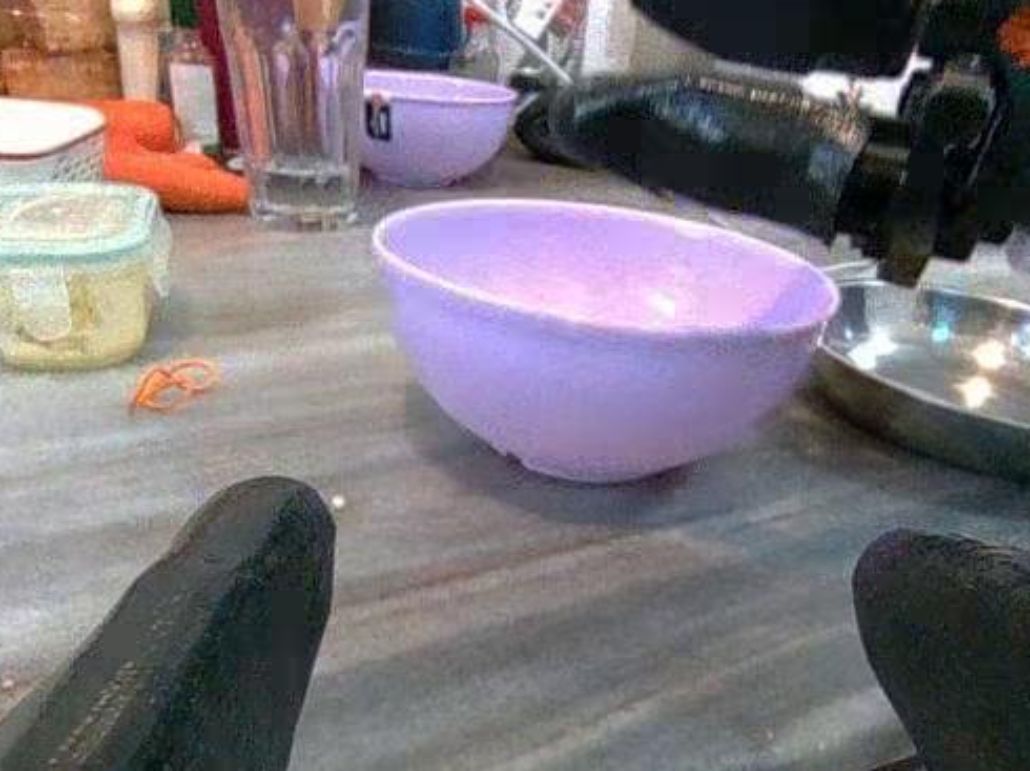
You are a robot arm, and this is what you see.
(1) Can you estimate how wide the light purple bowl at [591, 332] actually is?
Solution: 121mm
